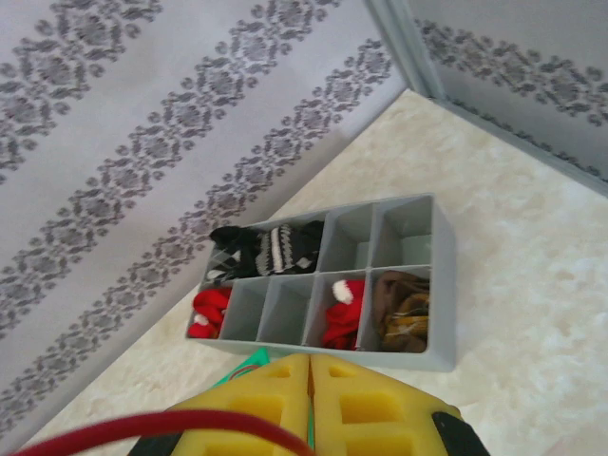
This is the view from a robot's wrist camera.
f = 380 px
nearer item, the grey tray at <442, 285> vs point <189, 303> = grey tray at <442, 285>
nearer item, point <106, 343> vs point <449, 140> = point <449, 140>
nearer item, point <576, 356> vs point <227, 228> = point <576, 356>
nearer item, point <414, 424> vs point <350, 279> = point <414, 424>
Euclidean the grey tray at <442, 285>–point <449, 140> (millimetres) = 225
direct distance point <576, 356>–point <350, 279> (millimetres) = 198
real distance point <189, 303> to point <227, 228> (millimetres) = 204
